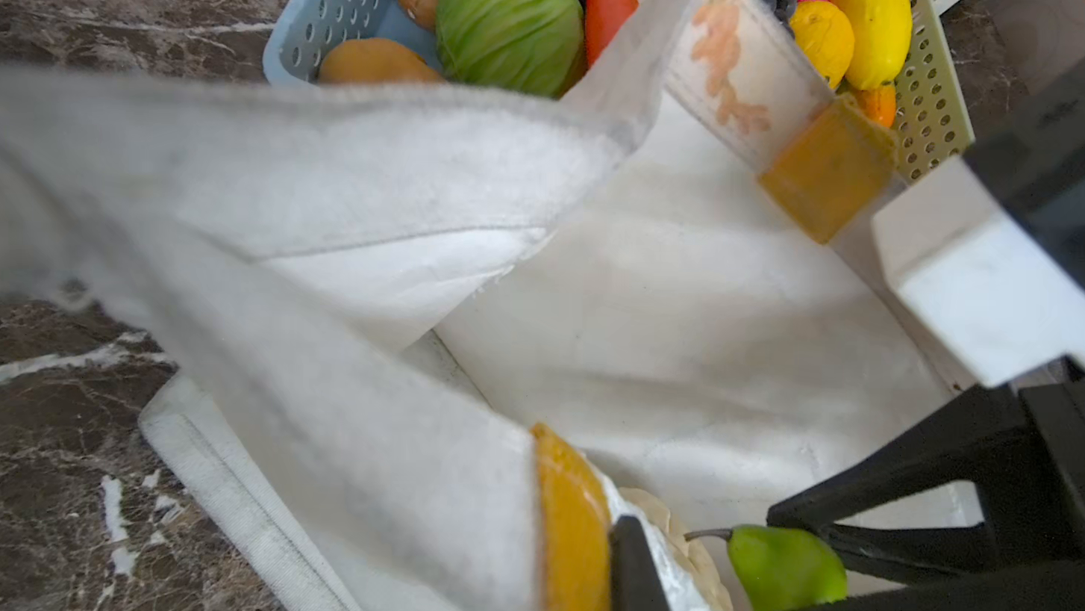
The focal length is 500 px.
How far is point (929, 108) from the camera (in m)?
0.415
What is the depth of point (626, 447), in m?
0.252
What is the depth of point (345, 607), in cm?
22.6
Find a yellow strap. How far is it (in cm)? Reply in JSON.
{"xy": [575, 507], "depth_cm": 8.2}
